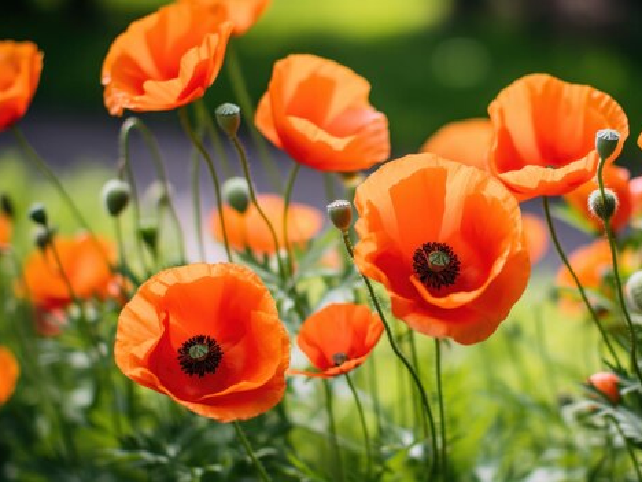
(1) The orange poppy flower near (442, 245): how wide? I need it in m. A rough figure will do.
Solution: ~0.08 meters
